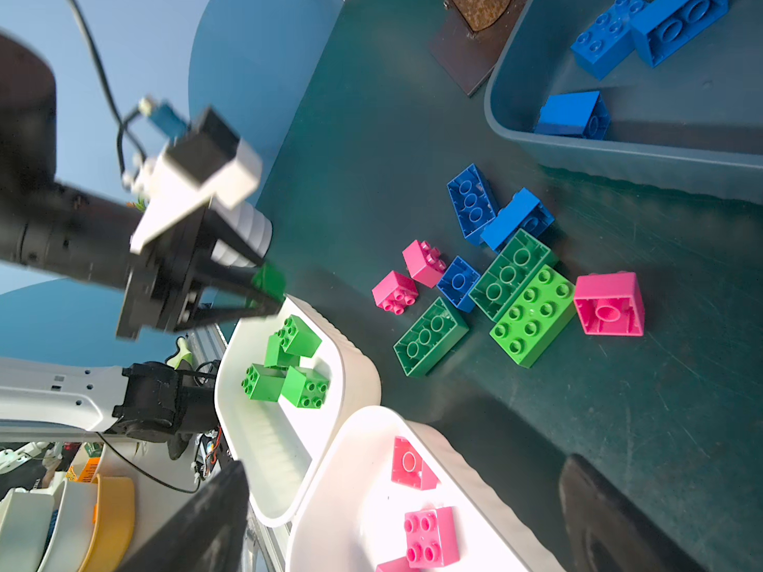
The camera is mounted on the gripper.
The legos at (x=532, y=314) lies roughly 180 millimeters from the fingertips.
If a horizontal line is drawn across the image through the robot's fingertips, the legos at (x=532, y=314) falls above it.
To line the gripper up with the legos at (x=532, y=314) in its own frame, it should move 97 millimeters to the right and 44 millimeters down.
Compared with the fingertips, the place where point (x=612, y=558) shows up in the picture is lower.
